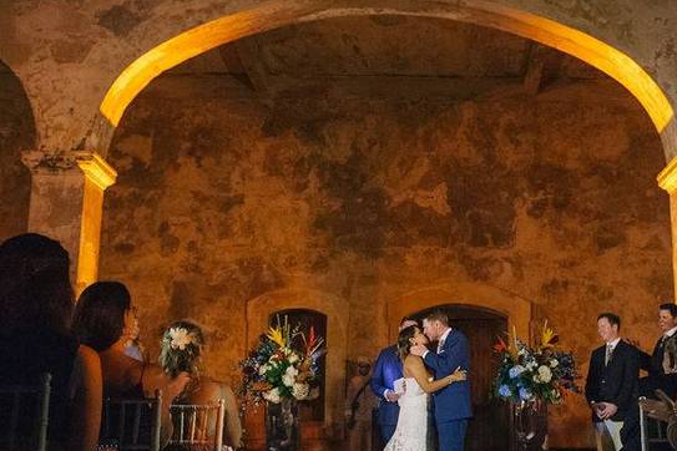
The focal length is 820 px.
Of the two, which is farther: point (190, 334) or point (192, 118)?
point (192, 118)

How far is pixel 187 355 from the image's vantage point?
4.20m

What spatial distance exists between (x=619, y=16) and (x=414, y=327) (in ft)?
9.80

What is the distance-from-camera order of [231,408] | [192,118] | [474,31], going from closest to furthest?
1. [231,408]
2. [474,31]
3. [192,118]

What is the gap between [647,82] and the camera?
630cm

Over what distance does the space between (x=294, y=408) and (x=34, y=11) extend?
12.7ft

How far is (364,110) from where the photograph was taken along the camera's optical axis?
1070 centimetres

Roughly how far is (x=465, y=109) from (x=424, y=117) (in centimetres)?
54

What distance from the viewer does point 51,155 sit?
6.31 m

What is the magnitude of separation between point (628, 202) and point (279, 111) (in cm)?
463

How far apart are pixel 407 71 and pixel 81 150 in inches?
202

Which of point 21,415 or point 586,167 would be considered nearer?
point 21,415

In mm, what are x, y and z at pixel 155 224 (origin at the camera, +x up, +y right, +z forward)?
(-2, -2319, 10629)

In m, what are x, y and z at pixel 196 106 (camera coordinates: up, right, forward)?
(1.52, -1.82, 10.83)

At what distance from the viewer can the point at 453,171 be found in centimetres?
1047

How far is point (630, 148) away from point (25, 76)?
285 inches

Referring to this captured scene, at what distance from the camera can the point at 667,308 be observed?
623cm

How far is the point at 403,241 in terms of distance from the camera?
1040cm

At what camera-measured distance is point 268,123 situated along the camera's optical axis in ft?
35.3

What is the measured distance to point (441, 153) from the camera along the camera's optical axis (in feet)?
34.6

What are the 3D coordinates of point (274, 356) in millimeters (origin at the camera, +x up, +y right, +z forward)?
(-1134, -543, 7038)

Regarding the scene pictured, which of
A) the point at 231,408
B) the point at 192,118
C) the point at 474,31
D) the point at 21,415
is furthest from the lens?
the point at 192,118

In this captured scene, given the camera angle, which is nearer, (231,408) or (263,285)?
(231,408)
